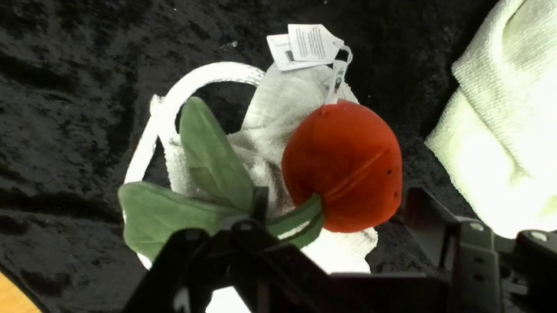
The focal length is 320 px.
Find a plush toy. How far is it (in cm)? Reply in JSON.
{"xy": [347, 173], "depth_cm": 18.0}
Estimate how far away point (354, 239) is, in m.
0.251
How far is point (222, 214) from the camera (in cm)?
16.9
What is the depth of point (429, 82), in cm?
24.4
